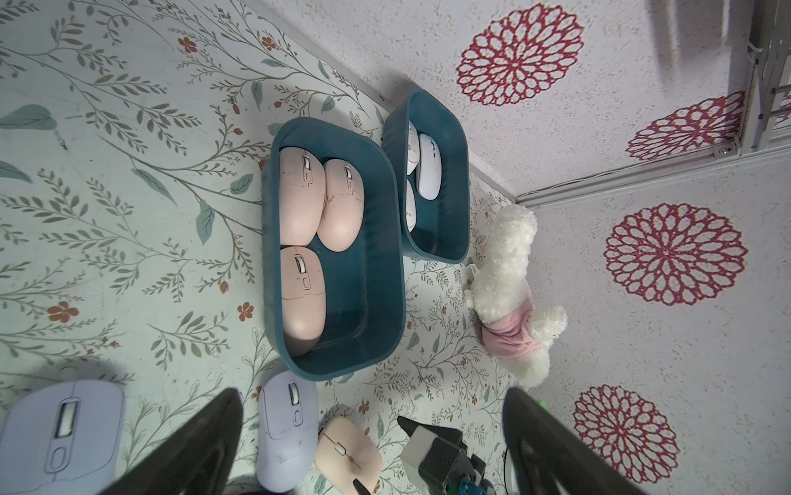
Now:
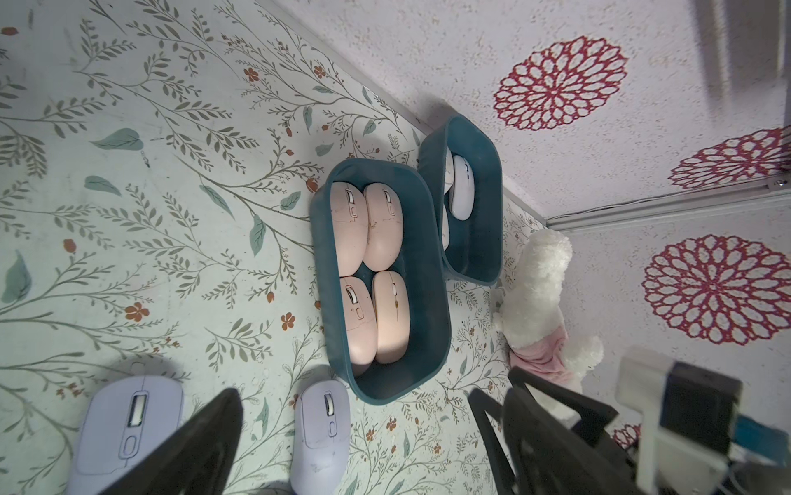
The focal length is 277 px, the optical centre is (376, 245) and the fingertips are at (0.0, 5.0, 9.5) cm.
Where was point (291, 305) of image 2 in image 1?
[248, 294]
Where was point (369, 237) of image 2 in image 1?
[325, 209]
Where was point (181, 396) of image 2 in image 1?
[123, 399]
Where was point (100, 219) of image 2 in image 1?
[7, 210]
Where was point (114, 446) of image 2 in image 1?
[39, 460]
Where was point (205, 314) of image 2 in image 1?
[148, 310]
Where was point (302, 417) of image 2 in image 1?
[265, 408]
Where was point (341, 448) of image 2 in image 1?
[308, 436]
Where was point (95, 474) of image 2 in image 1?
[17, 492]
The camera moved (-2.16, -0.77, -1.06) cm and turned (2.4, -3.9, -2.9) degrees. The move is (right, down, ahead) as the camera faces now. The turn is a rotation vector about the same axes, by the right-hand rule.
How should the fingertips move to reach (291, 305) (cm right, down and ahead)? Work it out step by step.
Match in image 1: (248, 294)
Lens distortion: small
Without the rotation = (248, 294) rotated by (-2.4, 3.9, 2.9) degrees = (267, 299)
Disparity in x = 267 − 291 = -24 px
Pixels from centre = 267 − 376 = -109 px
Depth = (focal length × move right − pixels from centre × move ahead) / disparity = (277 × (-2.16) − (-109) × (-1.06)) / (-24) = (-598.32 − 115.54) / (-24) = -713.86 / (-24) = 29.7 cm
Right of the camera ≈ -9.1 cm
Down from the camera ≈ 6.0 cm
Offset = (right, down, depth) − fingertips = (-9.1, 6.0, 29.7) − (0.0, 5.0, 9.5) = (-9.1, 1.0, 20.2) cm
Would closing now pinch that exact spot? no
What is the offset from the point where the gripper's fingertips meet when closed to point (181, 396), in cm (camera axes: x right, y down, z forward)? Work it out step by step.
Match in image 1: (123, 399)
Lens distortion: small
Without the rotation = (123, 399) rotated by (-2.4, 3.9, 2.9) degrees = (143, 393)
Disparity in x = 143 − 181 = -38 px
Pixels from centre = 143 − 376 = -233 px
Depth = (focal length × move right − pixels from centre × move ahead) / disparity = (277 × (-2.16) − (-233) × (-1.06)) / (-38) = (-598.32 − 246.98) / (-38) = -845.3 / (-38) = 22.2 cm
Right of the camera ≈ -15.6 cm
Down from the camera ≈ 11.4 cm
Offset = (right, down, depth) − fingertips = (-15.6, 11.4, 22.2) − (0.0, 5.0, 9.5) = (-15.6, 6.4, 12.7) cm
Would closing now pinch that exact spot? no
